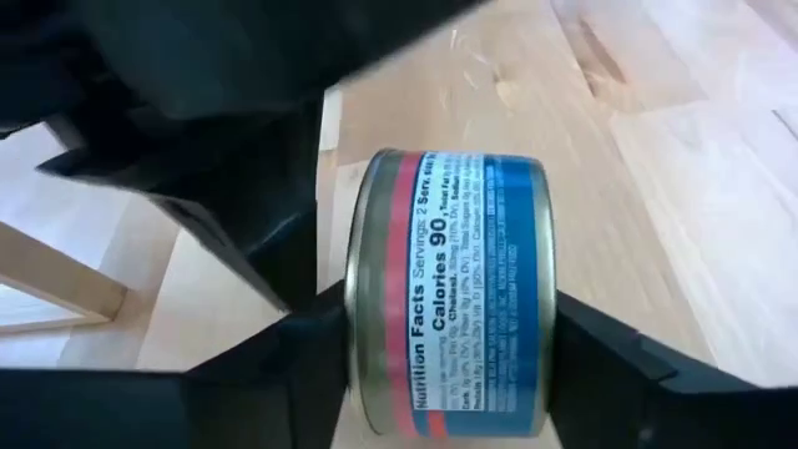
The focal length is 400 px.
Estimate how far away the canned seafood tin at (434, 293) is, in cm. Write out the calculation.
True size ≈ 4.3 cm
Opposite edges: (348, 292), (553, 296)
Size in pixels = sqrt((553 - 348)^2 + (296 - 292)^2) = 205 px
Distance = focal length * true size / size in pixels = 400 * 4.3 / 205 = 8.4 cm
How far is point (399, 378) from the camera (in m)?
0.085
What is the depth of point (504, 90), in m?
0.219
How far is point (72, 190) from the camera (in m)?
0.266
